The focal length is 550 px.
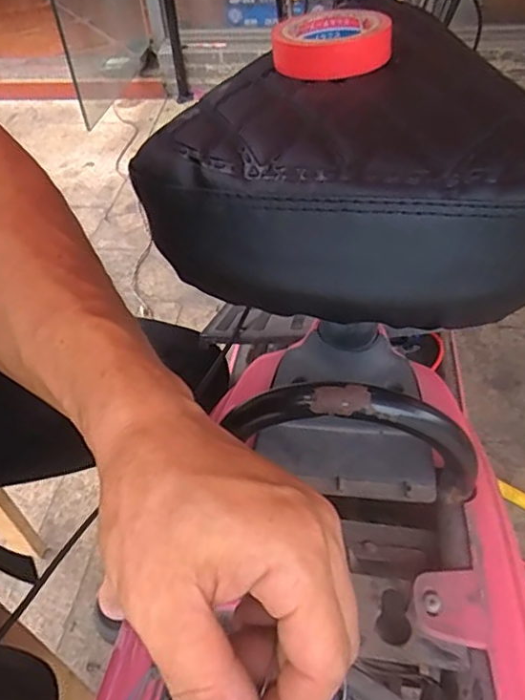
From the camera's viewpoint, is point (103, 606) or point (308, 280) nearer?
point (308, 280)

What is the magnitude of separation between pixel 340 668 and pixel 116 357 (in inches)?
5.30

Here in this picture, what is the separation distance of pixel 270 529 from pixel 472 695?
147 millimetres

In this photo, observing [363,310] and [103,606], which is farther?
[103,606]

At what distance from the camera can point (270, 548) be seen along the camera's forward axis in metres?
0.179

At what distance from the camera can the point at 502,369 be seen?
3.573ft

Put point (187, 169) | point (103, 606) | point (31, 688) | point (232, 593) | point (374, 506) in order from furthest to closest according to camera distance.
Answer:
point (103, 606), point (31, 688), point (374, 506), point (187, 169), point (232, 593)

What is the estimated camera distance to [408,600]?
0.282 metres

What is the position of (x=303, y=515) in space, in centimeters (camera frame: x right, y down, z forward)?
(1.4, 5.4, 18.7)

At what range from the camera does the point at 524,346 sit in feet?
3.662

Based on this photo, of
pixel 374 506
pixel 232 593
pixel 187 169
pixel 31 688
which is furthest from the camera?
pixel 31 688

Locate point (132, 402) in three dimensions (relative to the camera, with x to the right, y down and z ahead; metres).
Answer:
(-0.049, 0.019, 0.212)

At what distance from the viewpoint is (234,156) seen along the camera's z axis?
205 mm

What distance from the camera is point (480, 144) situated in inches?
7.98

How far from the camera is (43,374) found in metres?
0.239

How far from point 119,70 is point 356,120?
204.2 centimetres

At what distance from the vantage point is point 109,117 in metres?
1.872

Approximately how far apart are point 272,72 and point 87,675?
78.8 cm

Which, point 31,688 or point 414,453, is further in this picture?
point 31,688

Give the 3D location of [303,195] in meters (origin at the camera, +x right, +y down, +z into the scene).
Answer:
(0.015, -0.056, 0.193)

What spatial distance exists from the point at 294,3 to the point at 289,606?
891 millimetres

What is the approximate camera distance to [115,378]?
21.8 centimetres
